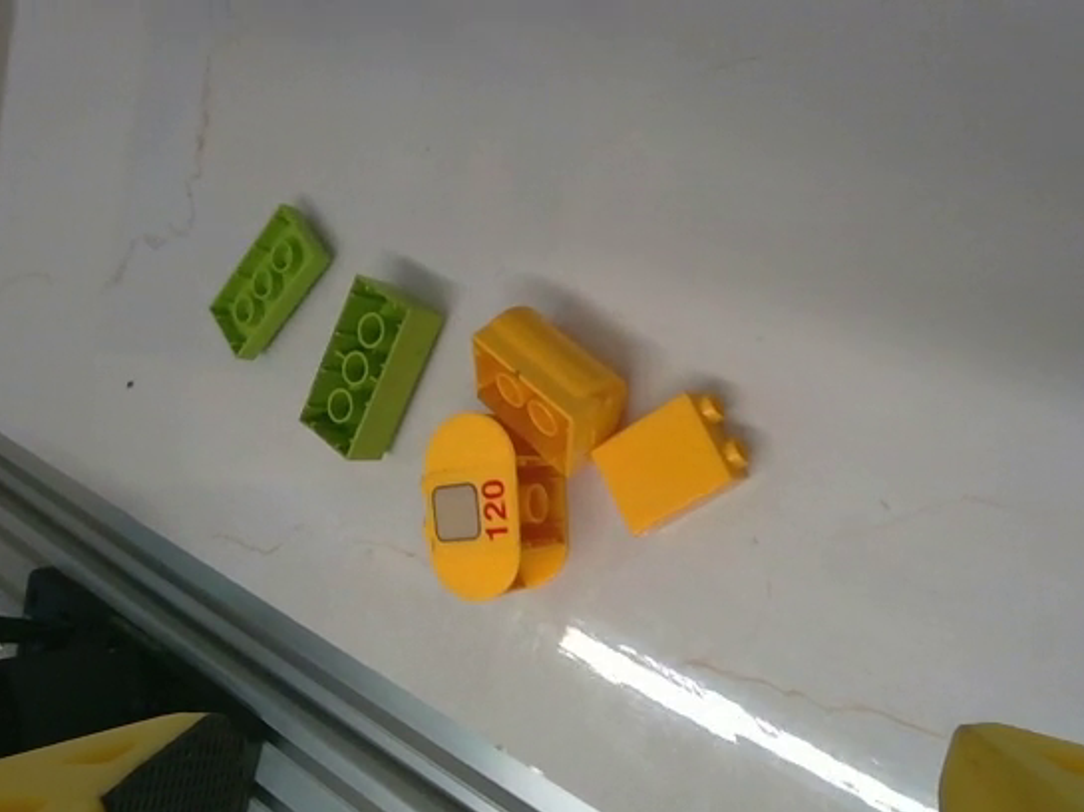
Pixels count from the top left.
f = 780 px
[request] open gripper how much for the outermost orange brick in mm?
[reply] 43
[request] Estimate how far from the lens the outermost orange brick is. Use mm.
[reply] 240
